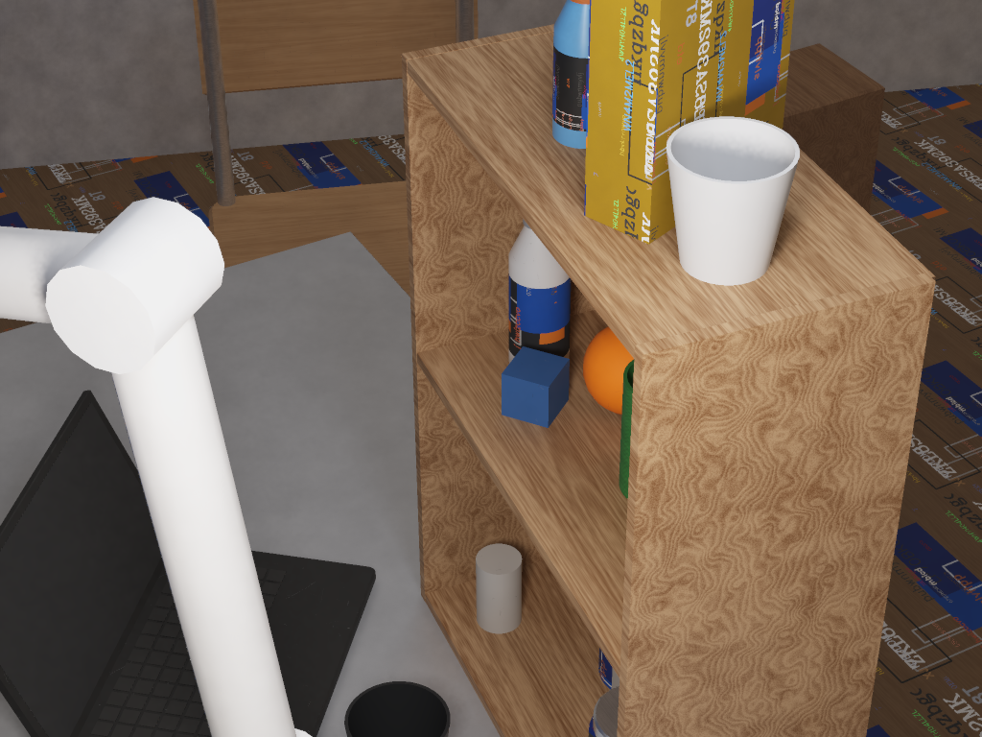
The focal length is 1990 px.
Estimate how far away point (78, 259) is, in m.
1.20
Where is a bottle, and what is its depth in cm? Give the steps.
Location: (537, 298)
Opposite edges: (508, 291), (570, 291)
Size in pixels = 570 - 508 = 62 px
True size ≈ 5.2 cm
Distance from the camera = focal length × true size / size in pixels = 1990 × 5.2 / 62 = 166.9 cm
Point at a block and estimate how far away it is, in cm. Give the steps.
Location: (535, 387)
Opposite edges: (525, 422), (544, 352)
Size in pixels = √((544 - 525)² + (422 - 352)²) = 73 px
True size ≈ 6.1 cm
Distance from the camera = focal length × true size / size in pixels = 1990 × 6.1 / 73 = 166.3 cm
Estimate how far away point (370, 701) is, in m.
1.71
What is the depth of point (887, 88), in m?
4.33
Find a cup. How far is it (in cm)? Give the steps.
Location: (725, 211)
Opposite edges: (733, 117), (733, 284)
Size in pixels = 284 - 117 = 167 px
True size ≈ 11.4 cm
Distance from the camera = focal length × true size / size in pixels = 1990 × 11.4 / 167 = 135.8 cm
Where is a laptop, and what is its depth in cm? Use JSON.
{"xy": [120, 610], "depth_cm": 189.3}
